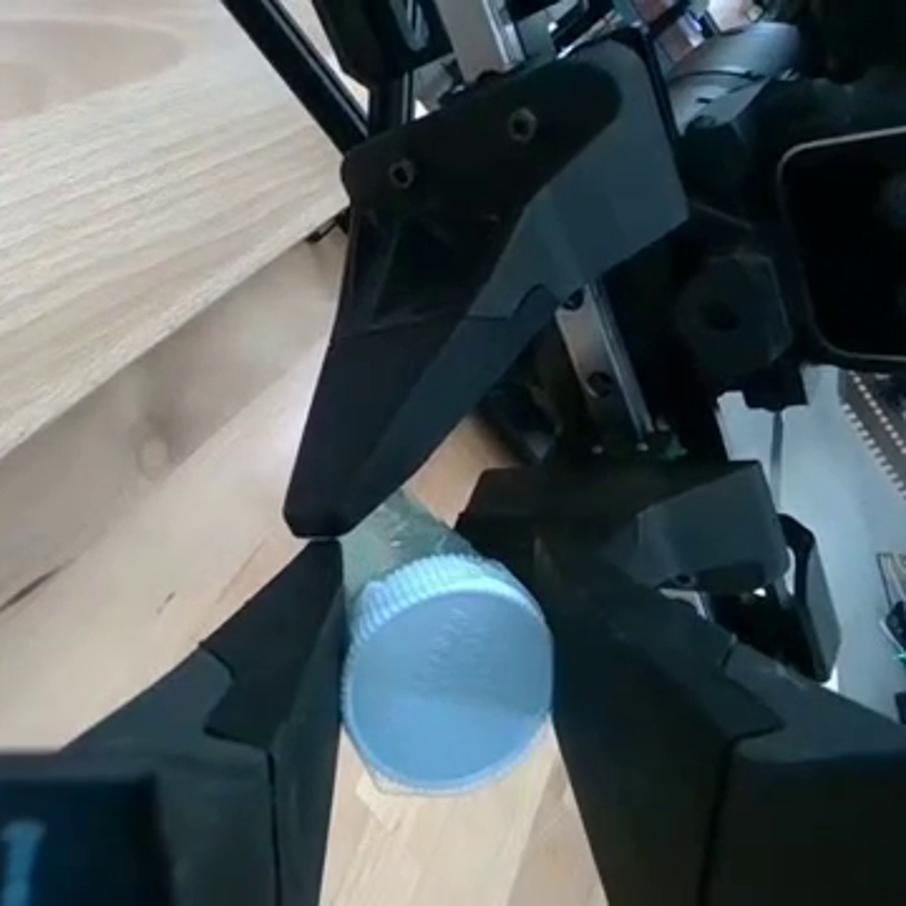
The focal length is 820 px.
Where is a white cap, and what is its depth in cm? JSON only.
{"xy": [451, 653], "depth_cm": 9.2}
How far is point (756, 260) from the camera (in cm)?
14.3
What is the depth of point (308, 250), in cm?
45.5
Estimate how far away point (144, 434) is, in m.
0.330
